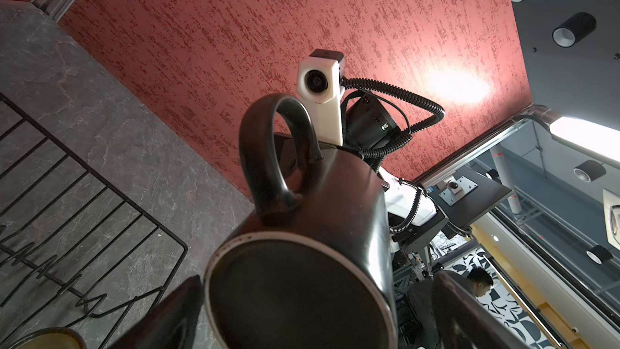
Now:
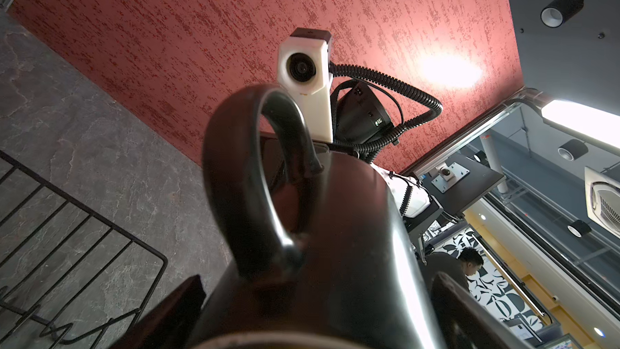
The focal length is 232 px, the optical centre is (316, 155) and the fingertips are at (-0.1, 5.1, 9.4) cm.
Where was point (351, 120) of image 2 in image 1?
[359, 125]
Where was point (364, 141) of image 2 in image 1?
[371, 146]
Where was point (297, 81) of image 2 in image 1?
[312, 92]
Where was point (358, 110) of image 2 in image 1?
[365, 117]
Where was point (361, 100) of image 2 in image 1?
[368, 108]
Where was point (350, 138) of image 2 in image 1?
[359, 143]
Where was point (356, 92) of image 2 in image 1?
[364, 101]
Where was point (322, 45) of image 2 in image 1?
[334, 64]
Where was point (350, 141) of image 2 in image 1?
[359, 146]
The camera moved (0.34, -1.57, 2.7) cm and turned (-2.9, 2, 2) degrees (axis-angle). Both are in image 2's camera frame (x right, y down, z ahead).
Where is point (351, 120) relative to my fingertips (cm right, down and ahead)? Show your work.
Match in image 1: (359, 125)
Lens distortion: small
Without the rotation = (359, 125) rotated by (2.9, -2, -2) degrees = (350, 112)
Parallax in y = 112 - 120 = -8 px, too small to triangulate
Depth by eye: about 25.4 cm
Right of the camera: about 3.8 cm
Down from the camera: about -3.6 cm
From the fingertips = (right, down, depth) - fingertips = (3.8, -3.6, 25.4) - (-0.1, 5.1, 9.4) = (3.9, -8.7, 16.0) cm
If I closed now, would that point be between the fingertips? no
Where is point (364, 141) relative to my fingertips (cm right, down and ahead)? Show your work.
Match in image 1: (371, 146)
Lens distortion: small
Without the rotation = (371, 146) rotated by (2.9, -2, -2) degrees = (362, 133)
Parallax in y = 133 - 141 = -8 px, too small to triangulate
Depth by eye: about 26.6 cm
Right of the camera = (x - centre x) * depth / focal length = (364 - 316) * 26.6 / 232 = 5.5 cm
Down from the camera = (y - centre y) * depth / focal length = (141 - 155) * 26.6 / 232 = -1.6 cm
From the fingertips = (right, down, depth) - fingertips = (5.5, -1.6, 26.6) - (-0.1, 5.1, 9.4) = (5.6, -6.7, 17.2) cm
If I closed now, would that point be between the fingertips? no
